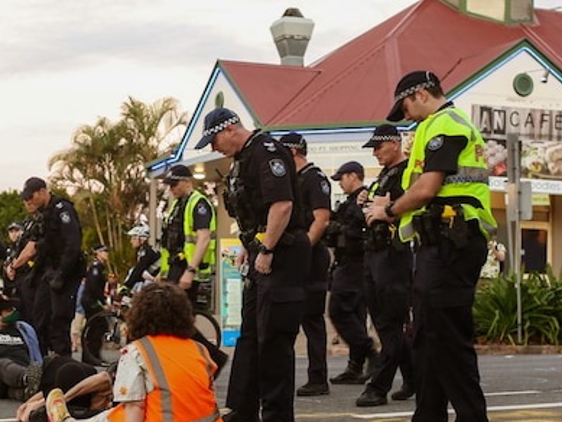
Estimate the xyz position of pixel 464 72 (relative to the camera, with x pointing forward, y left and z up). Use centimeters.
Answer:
(3119, -448, 338)

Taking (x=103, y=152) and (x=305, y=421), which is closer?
(x=305, y=421)

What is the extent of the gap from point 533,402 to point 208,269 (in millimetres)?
3152

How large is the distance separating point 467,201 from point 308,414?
10.5 ft

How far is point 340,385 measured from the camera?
12.1 metres

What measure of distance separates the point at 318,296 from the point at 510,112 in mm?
21597

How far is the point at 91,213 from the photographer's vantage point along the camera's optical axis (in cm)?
4939

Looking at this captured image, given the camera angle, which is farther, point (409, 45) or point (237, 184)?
point (409, 45)

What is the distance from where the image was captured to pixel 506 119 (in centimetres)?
3100

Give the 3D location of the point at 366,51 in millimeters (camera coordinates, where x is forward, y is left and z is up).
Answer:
(34453, -2308, 4334)

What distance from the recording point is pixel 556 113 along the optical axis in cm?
3166

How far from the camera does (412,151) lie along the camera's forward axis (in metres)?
6.93

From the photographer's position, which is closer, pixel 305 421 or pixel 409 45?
pixel 305 421

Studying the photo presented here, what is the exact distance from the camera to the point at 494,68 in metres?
31.0

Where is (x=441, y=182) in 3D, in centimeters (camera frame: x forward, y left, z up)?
(661, -83, 15)

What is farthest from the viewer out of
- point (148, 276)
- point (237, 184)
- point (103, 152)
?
point (103, 152)

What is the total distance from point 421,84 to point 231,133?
4.84 feet

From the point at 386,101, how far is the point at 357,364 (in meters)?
18.7

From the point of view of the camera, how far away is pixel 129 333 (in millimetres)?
7224

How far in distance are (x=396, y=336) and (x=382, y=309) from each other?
0.43m

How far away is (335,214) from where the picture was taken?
11739 mm

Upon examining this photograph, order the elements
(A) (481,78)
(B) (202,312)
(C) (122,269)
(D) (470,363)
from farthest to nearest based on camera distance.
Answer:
(C) (122,269), (A) (481,78), (B) (202,312), (D) (470,363)

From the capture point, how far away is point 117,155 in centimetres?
4893
